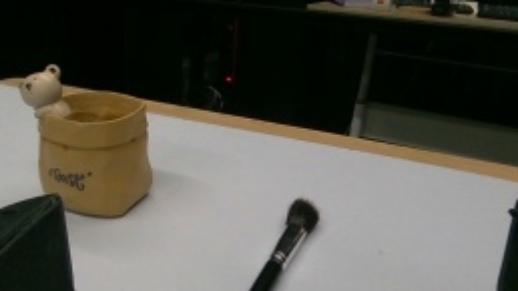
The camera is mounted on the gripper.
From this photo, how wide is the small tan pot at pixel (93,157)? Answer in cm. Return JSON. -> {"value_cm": 7.5}
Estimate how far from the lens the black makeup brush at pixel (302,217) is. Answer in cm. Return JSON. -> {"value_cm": 31.1}
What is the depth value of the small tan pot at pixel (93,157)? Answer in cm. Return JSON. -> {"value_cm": 30.2}
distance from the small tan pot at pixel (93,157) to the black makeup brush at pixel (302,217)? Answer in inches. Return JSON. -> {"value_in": 6.0}
